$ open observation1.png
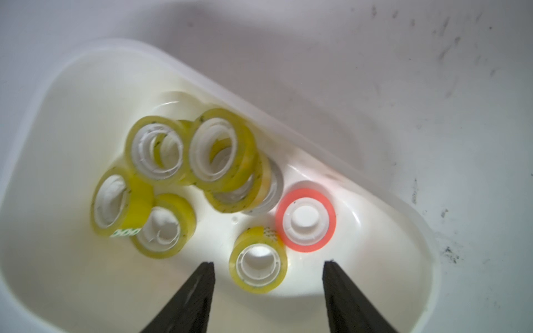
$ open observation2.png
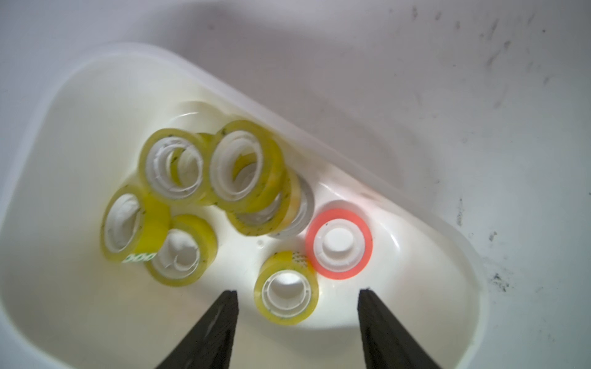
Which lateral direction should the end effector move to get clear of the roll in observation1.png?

right

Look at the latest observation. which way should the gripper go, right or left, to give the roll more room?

right

